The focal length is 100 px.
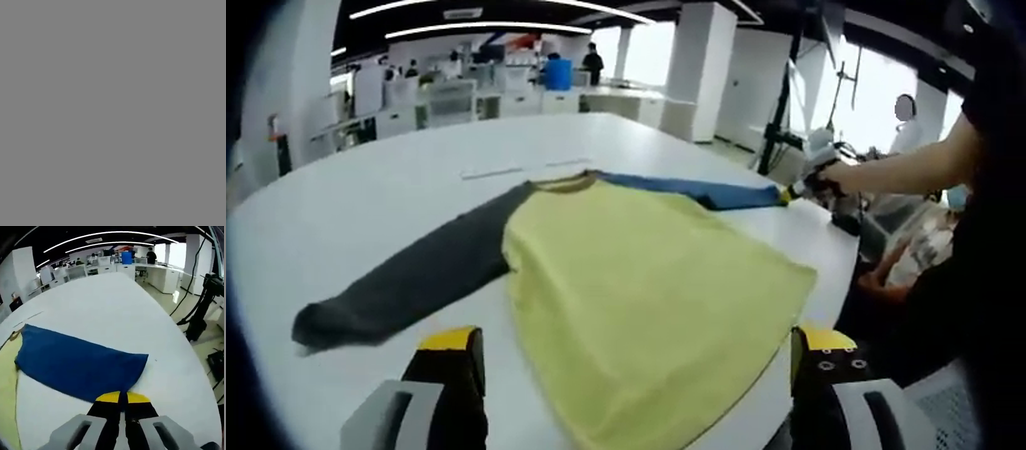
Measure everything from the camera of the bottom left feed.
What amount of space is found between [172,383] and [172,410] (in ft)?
0.138

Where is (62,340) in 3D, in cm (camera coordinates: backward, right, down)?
(-19.4, -10.7, 0.3)

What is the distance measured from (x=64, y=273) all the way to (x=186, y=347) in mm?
2451

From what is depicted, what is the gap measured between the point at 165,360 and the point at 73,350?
16.0 centimetres

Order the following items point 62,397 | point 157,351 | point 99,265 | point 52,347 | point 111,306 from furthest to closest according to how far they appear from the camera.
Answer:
point 99,265 → point 111,306 → point 52,347 → point 157,351 → point 62,397

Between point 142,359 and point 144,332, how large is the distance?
0.218 ft

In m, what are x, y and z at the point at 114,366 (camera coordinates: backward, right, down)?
(-0.139, 0.003, 0.041)

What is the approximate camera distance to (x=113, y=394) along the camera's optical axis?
0.309 ft

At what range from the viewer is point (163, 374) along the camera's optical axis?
4.95 inches

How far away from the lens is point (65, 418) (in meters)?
0.095

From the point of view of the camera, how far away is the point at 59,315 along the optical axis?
12.07 inches

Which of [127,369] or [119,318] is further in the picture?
[119,318]

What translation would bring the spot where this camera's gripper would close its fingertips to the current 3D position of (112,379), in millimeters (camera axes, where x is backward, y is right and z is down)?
(-5, -21, -9)

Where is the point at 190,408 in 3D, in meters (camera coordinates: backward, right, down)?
(-0.081, 0.112, 0.100)

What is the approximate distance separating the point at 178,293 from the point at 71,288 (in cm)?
300.5

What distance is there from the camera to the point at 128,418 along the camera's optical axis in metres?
0.056

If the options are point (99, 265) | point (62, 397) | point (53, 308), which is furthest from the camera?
point (99, 265)

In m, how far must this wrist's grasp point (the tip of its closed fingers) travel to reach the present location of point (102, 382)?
0.035

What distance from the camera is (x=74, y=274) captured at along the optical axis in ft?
5.677

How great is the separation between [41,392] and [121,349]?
16.6 centimetres

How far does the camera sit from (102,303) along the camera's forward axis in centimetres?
30.1

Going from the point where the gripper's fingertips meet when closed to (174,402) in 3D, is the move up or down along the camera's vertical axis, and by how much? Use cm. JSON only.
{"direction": "down", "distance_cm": 2.3}

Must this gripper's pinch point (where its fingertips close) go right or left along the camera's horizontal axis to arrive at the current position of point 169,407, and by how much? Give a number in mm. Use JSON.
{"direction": "right", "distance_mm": 55}

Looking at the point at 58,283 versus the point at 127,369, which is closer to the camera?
the point at 127,369

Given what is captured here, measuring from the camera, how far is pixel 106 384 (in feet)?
0.398

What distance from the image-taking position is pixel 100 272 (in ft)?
5.768

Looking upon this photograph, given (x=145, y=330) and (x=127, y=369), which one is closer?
(x=127, y=369)
